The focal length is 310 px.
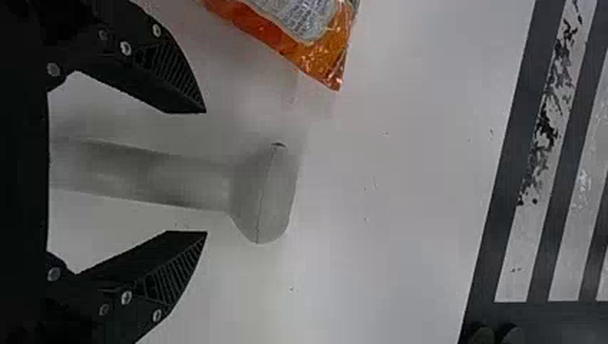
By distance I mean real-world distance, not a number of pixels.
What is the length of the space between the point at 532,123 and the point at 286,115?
85.35 inches

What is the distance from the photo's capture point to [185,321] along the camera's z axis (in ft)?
0.790

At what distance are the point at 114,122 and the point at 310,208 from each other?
167mm

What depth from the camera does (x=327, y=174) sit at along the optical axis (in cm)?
29.0

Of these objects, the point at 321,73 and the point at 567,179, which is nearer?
the point at 321,73

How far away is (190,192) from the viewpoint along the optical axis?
200mm

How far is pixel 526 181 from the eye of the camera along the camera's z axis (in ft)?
6.381

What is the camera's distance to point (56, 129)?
19.1 centimetres

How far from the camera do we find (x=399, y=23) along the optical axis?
314 millimetres

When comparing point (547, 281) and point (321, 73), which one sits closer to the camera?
point (321, 73)

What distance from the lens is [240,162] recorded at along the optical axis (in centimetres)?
24.9

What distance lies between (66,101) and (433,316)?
1.421 feet

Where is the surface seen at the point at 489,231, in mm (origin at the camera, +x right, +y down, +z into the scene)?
(1053, 355, 1802)

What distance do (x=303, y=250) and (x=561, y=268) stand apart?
9.472 ft

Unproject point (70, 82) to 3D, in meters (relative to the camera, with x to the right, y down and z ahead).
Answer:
(-0.147, -0.055, 0.190)

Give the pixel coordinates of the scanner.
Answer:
[261, 194]

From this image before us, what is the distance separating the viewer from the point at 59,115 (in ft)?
0.622

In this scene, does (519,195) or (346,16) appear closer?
(346,16)
